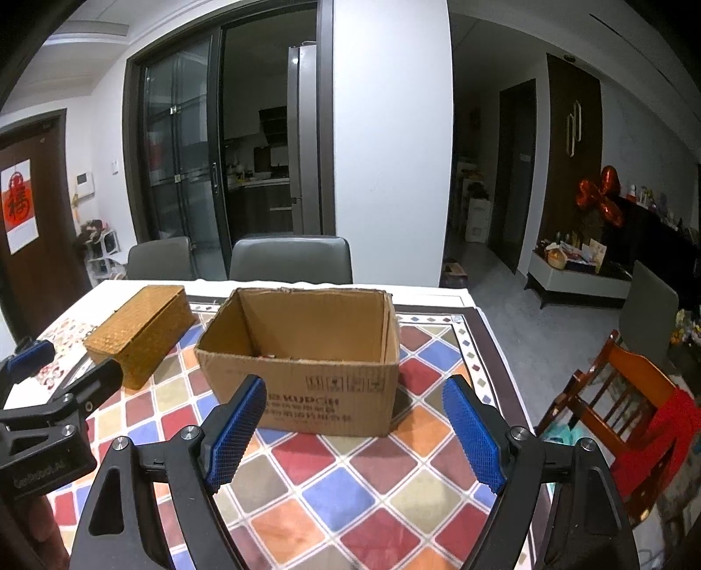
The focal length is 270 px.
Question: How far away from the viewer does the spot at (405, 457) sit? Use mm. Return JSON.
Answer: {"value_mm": 308}

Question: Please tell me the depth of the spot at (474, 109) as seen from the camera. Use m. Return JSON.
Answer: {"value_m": 2.814}

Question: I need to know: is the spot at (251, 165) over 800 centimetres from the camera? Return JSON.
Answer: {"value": false}

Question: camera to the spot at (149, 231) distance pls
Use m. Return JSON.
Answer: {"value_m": 1.606}

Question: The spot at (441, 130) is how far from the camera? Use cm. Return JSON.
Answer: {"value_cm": 108.5}

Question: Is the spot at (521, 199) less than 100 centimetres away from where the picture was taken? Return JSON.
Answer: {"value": false}

